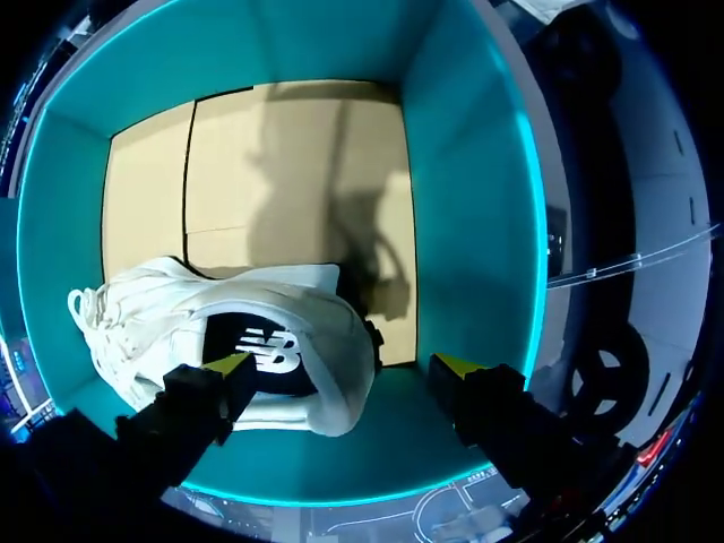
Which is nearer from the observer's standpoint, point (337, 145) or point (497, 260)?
point (497, 260)

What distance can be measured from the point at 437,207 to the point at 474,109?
78 millimetres

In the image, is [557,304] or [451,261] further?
[557,304]

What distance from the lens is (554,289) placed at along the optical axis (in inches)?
9.85

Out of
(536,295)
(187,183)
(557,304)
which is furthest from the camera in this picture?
(557,304)

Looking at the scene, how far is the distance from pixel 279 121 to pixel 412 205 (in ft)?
0.48

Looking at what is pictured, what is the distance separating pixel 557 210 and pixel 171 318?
1.382 ft

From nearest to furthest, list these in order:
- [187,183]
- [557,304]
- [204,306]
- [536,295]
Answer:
1. [536,295]
2. [204,306]
3. [187,183]
4. [557,304]

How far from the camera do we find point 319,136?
18.8cm

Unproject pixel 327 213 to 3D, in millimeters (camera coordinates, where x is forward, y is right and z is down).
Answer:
(197, -23, -49)

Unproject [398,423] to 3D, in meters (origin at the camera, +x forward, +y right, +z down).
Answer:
(0.136, 0.029, 0.103)

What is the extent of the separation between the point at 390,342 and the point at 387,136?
192 millimetres

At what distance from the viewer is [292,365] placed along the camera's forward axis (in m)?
0.15

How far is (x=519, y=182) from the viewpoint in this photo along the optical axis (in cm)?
8.0

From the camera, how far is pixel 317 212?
195 mm

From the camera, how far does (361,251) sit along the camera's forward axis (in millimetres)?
204

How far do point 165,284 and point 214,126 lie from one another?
0.513ft

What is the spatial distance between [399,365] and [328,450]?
0.397ft

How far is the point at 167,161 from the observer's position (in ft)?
0.55

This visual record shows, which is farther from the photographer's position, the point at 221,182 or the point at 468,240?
the point at 221,182

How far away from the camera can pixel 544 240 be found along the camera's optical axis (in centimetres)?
7.5

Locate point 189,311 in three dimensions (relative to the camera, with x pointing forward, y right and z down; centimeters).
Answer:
(9.8, -8.3, 2.0)

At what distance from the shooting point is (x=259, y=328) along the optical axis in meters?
0.15
